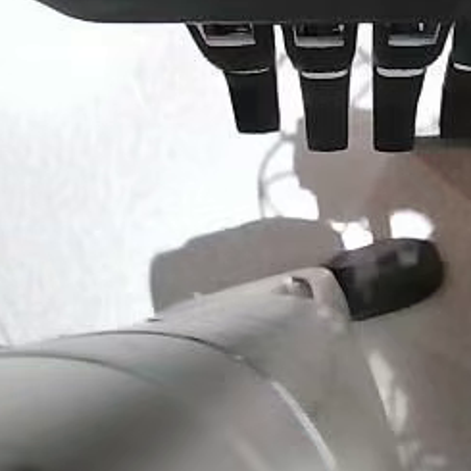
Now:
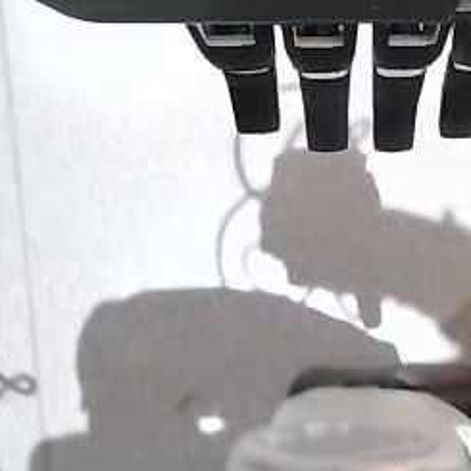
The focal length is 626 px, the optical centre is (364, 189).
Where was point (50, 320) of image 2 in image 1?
[19, 325]
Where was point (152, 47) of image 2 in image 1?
[13, 56]
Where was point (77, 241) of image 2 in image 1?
[15, 251]
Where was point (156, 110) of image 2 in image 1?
[39, 113]
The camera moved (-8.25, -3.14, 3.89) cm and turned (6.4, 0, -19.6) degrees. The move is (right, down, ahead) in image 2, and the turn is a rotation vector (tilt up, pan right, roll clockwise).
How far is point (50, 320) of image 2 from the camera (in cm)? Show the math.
Same point in image 1: (19, 325)
Lens distortion: small
Corrected for the turn = (19, 325) rotated by (-6.4, 0, 19.6) degrees = (-26, 271)
Shift in x = -26 - 50 = -76 px
Pixels from centre = -26 - 364 = -390 px
Depth = (focal length · move right - pixels from centre · move ahead) / shift = (626 · (-8.25) - (-390) · 3.89) / (-76) = (-5164.5 - (-1517.1)) / (-76) = -3647.4 / (-76) = 48.0 cm
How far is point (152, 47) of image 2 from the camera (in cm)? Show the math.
Same point in image 1: (13, 56)
Lens distortion: small
Corrected for the turn = (13, 56) rotated by (-6.4, 0, 19.6) degrees = (74, 20)
Shift in x = 74 - 152 = -78 px
Pixels from centre = 74 - 364 = -290 px
Depth = (focal length · move right - pixels from centre · move ahead) / shift = (626 · (-8.25) - (-290) · 3.89) / (-78) = (-5164.5 - (-1128.1)) / (-78) = -4036.4 / (-78) = 51.7 cm
